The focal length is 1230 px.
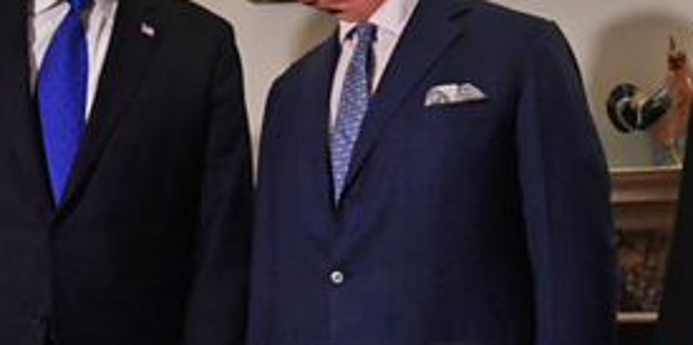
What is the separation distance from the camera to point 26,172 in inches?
69.2

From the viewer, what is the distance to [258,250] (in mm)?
1819

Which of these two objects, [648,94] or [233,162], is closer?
[233,162]

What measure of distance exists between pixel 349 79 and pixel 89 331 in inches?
20.3

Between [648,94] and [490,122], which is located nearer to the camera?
[490,122]

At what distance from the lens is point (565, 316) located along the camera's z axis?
154 cm

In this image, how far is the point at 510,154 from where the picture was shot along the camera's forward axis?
1.67 meters

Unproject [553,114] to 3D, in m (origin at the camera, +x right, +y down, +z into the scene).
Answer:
(0.27, -0.08, 1.65)

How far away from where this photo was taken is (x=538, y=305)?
1583mm

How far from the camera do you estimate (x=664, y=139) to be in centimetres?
310

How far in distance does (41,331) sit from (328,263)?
41cm

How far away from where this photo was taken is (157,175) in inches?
71.7

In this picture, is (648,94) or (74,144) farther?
(648,94)

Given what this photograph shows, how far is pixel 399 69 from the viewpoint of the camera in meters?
1.72

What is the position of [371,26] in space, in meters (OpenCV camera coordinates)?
(0.04, -0.21, 1.81)

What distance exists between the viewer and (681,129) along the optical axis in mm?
3065

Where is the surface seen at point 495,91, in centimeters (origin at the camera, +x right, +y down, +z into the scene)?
(20, -11, 167)

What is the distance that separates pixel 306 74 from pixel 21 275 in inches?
20.8

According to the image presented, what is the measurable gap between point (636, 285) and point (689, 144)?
1.48 metres

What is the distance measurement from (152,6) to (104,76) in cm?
17

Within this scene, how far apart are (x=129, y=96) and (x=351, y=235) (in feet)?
1.41
